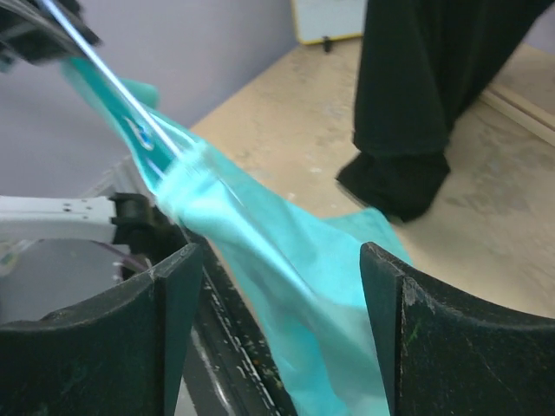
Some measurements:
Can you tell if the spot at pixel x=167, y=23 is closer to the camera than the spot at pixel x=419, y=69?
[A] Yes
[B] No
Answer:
[B]
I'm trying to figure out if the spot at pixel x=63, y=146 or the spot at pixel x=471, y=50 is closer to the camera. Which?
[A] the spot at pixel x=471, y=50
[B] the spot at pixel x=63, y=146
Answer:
[A]
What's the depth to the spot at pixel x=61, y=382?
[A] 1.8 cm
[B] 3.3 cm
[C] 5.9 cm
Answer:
[C]
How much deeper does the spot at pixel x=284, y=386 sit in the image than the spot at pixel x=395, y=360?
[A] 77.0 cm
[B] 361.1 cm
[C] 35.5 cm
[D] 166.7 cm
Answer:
[C]
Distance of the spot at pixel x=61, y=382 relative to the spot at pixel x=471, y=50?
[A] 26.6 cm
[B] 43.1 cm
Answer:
[B]
